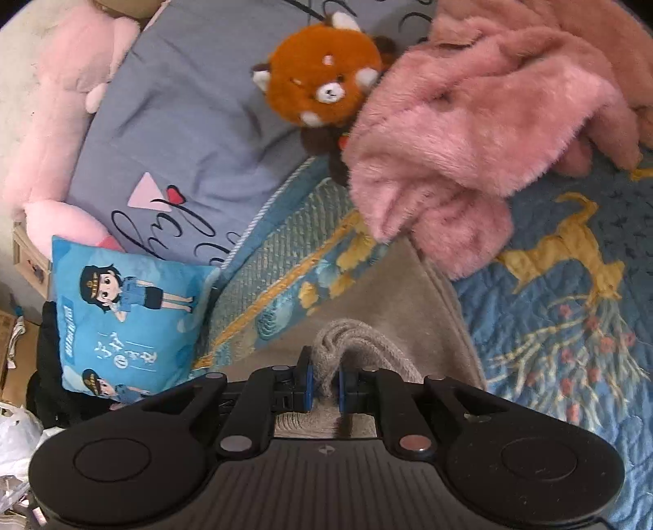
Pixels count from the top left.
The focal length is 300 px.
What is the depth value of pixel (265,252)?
around 0.519m

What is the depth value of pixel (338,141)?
around 0.353m

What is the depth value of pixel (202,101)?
around 0.418m

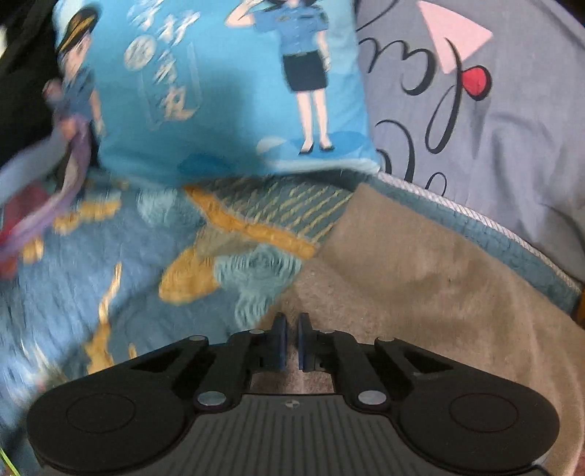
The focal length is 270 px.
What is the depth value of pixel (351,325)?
around 0.172m

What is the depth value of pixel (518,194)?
around 0.258m

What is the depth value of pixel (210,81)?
around 0.221m

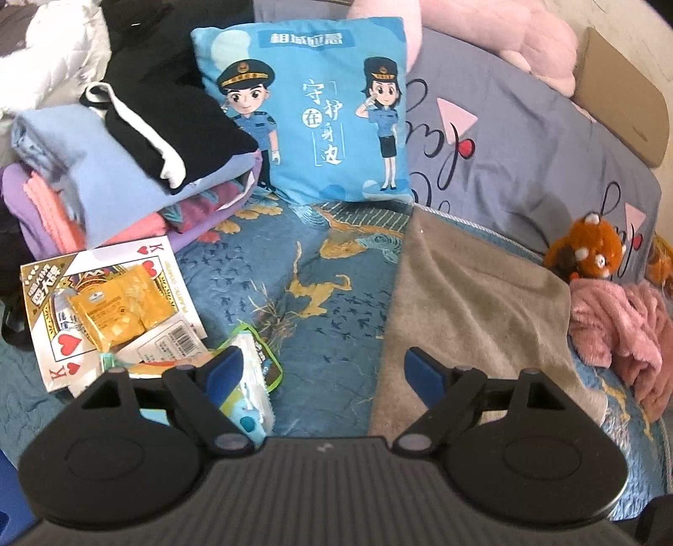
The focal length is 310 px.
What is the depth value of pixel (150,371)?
around 0.193m

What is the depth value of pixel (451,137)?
around 0.632m

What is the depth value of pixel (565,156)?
around 0.555m

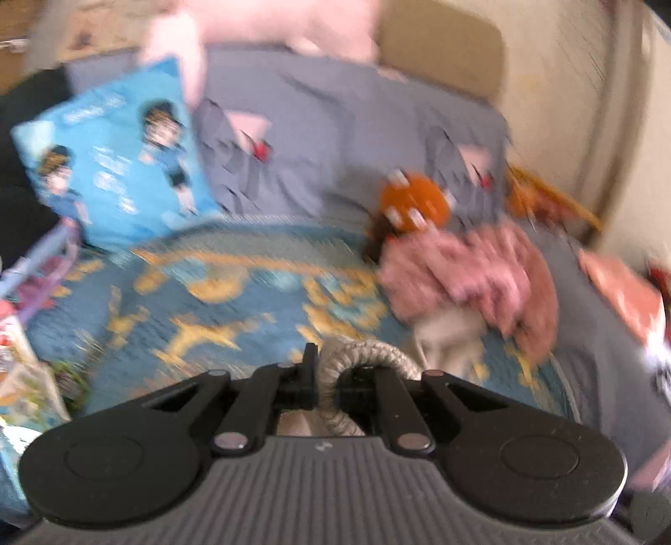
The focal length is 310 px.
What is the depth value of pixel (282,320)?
around 0.489m

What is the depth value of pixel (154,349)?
around 0.392m

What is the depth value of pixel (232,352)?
around 0.416m

